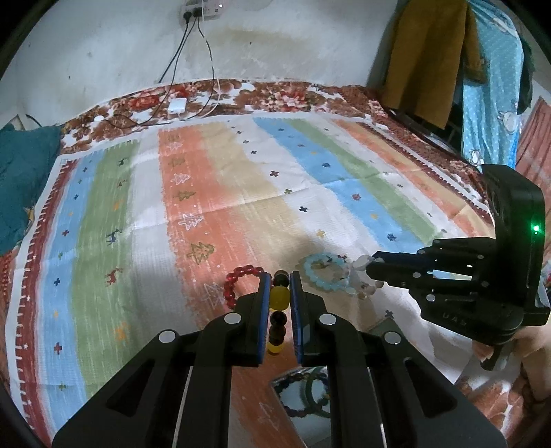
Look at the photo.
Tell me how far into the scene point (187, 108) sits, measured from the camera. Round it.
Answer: I'd say 0.66 meters.
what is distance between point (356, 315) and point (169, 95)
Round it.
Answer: I get 0.99 meters.
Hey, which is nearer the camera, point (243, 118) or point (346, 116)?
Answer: point (243, 118)
